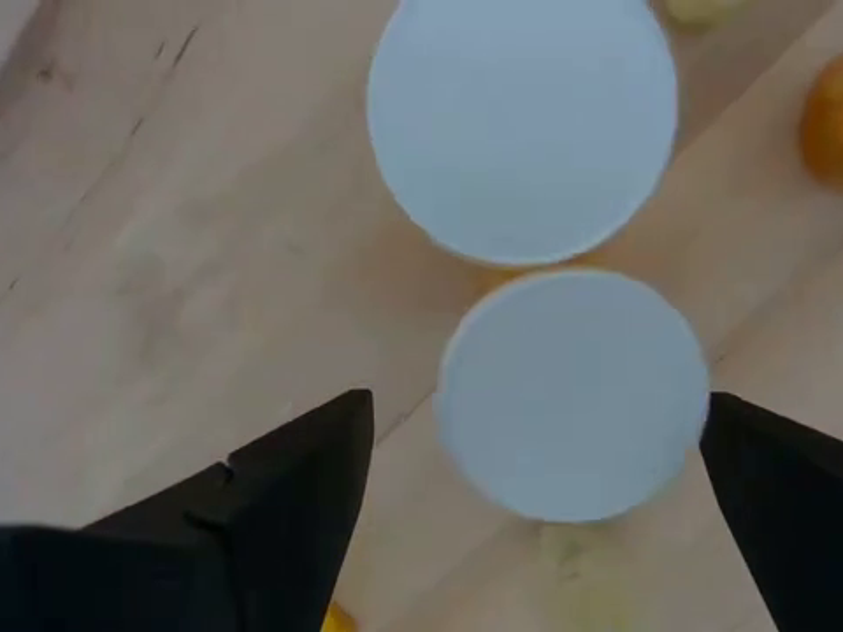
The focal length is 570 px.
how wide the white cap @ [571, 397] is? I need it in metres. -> Best guess: 0.048 metres.
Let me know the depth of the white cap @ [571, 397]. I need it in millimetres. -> It's roughly 99 millimetres from the lens.
